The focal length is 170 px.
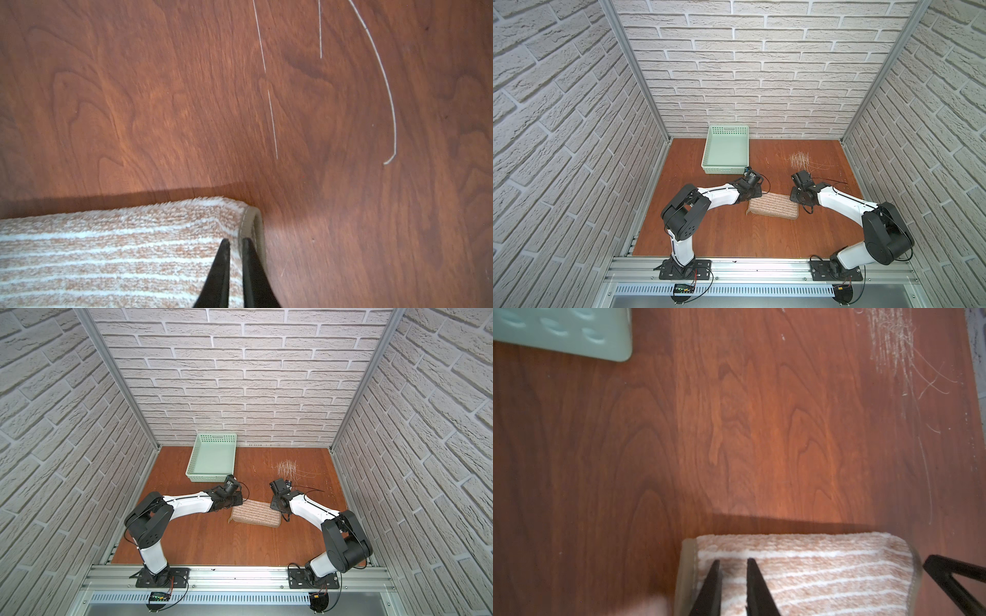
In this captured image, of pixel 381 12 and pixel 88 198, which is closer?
pixel 381 12

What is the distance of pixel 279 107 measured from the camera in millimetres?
125

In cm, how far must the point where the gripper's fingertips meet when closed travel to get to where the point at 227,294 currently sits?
2.0

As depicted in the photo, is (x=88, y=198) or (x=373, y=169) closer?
(x=373, y=169)

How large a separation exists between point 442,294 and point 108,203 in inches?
9.97

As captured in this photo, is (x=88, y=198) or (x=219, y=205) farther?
(x=88, y=198)

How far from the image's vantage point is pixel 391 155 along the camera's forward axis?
0.12 meters

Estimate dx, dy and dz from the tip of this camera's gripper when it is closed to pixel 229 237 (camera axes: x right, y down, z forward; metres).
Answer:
(-0.007, 0.000, 0.016)

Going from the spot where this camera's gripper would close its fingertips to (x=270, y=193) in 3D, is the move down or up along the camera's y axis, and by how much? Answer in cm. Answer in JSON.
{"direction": "up", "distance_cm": 2.1}

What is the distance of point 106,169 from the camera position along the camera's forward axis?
14.2 centimetres

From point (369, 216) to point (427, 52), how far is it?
108mm

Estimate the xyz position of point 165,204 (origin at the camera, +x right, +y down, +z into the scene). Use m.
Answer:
(-0.056, 0.037, 0.130)

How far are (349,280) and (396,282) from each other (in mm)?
31

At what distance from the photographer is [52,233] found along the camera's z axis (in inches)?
5.29

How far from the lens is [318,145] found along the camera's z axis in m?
0.12

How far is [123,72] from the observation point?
0.14 meters

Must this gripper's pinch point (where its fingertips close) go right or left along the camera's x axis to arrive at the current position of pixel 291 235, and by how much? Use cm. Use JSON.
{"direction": "right", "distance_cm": 3.8}

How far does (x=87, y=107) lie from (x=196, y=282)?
155mm

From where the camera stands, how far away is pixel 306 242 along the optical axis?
12.7cm

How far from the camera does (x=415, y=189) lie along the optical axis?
0.12 metres

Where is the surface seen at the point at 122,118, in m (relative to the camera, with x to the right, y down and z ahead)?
(-0.094, -0.025, 0.139)

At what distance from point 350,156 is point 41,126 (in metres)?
0.25

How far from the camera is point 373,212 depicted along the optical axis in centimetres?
12.1

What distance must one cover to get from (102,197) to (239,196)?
114mm

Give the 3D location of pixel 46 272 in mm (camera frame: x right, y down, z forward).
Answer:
(-155, 91, 139)
